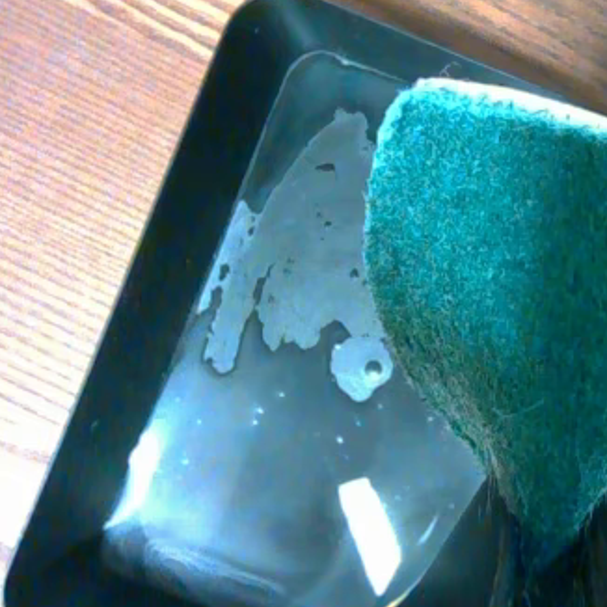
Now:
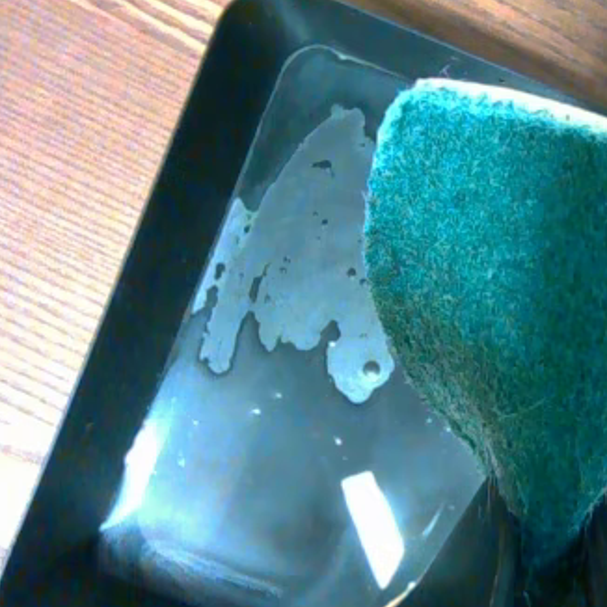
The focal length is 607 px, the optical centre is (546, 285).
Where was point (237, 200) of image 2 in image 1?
[241, 202]
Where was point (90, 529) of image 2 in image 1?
[94, 528]
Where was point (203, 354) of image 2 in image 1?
[208, 355]
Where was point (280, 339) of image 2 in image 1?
[283, 339]
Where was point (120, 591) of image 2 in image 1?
[123, 589]
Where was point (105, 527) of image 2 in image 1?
[108, 526]
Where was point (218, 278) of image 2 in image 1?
[223, 279]
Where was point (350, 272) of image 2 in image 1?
[353, 273]
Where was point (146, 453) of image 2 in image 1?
[149, 452]
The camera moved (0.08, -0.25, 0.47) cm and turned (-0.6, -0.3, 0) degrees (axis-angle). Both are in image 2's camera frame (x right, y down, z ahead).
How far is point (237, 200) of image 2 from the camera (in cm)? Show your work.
Same point in image 1: (241, 202)
Lens distortion: small
Corrected for the turn = (241, 202) rotated by (0.6, 0.3, 0) degrees = (245, 196)
Shift in x = 245 - 237 = 8 px, too small to triangulate
Depth by eye ≈ 26.4 cm
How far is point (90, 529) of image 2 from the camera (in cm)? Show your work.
Same point in image 1: (94, 528)
Lens distortion: too large to triangulate
Depth by eye ≈ 25.6 cm
